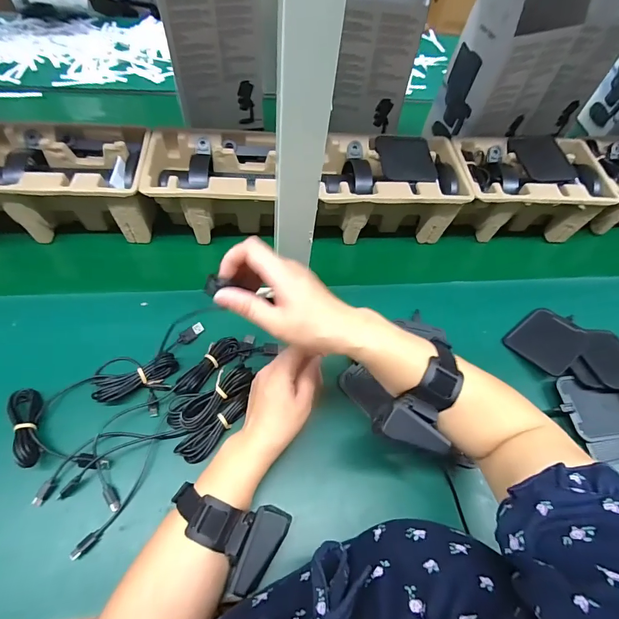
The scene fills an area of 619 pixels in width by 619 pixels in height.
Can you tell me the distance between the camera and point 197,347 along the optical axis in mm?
468

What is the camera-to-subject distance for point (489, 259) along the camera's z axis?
63.5cm

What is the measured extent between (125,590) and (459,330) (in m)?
0.478

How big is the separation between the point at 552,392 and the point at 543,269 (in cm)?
29.2

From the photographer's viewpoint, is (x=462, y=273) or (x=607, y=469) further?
(x=462, y=273)

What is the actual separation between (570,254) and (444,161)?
31.4 centimetres

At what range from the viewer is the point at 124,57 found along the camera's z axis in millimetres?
808

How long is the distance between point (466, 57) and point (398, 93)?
4.62 inches

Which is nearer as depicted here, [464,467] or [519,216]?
[464,467]

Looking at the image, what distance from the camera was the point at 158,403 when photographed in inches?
16.62

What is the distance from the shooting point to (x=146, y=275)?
0.633 m

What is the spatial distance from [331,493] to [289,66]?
39.1cm

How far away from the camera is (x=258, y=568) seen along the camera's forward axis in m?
0.316

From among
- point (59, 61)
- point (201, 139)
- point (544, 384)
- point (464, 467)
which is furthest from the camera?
point (59, 61)

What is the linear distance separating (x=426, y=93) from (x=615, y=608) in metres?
0.975

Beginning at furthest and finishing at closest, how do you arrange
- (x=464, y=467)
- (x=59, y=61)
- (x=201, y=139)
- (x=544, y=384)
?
(x=59, y=61), (x=201, y=139), (x=544, y=384), (x=464, y=467)

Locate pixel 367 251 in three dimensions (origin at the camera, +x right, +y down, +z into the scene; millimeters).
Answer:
(102, -102, 654)

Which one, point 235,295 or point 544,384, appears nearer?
point 235,295

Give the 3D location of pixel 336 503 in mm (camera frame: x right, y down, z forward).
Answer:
(28, 205, 389)

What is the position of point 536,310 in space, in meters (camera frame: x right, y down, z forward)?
(0.328, 0.002, 0.535)

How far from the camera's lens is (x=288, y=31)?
0.234 meters

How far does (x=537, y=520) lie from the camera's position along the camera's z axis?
21.8 centimetres

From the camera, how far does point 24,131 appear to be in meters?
0.509
